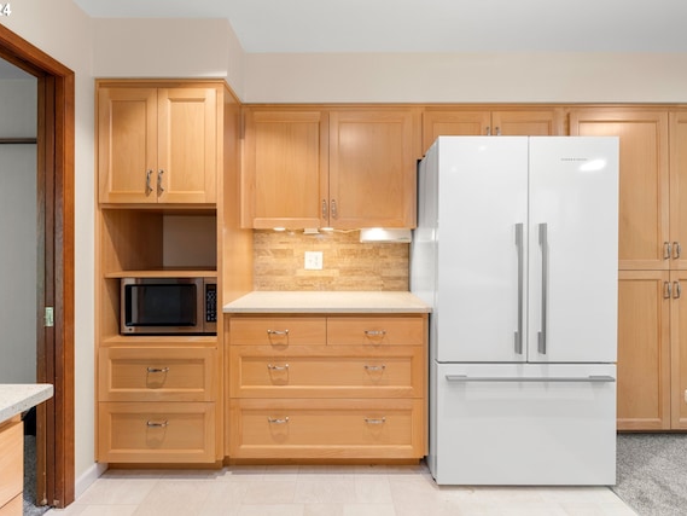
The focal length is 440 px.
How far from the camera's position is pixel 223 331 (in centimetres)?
229

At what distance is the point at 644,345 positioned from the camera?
264 cm

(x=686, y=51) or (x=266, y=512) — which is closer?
(x=266, y=512)

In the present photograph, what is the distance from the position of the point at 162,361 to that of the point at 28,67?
149 centimetres

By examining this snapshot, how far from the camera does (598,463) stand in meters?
2.15

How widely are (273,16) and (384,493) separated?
97.4 inches

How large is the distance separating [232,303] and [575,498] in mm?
1970

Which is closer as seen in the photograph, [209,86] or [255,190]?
[209,86]

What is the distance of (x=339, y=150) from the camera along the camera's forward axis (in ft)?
8.71

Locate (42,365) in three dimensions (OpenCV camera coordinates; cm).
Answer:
(-139, 50, 201)

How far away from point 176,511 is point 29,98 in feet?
8.53

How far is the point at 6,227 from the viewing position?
2.70 m

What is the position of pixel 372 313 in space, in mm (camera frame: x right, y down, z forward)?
(153, 294, 2305)

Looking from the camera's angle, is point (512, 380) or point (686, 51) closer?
point (512, 380)

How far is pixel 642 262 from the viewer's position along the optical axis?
2.64 meters

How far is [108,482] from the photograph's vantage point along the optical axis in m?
2.24

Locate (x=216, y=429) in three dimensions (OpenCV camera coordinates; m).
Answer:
(-0.66, 0.89, 2.27)

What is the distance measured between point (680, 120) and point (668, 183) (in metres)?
0.39

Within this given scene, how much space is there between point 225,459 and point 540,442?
1648mm

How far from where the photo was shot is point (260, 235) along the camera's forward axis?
119 inches

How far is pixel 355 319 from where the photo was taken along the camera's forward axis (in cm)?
231
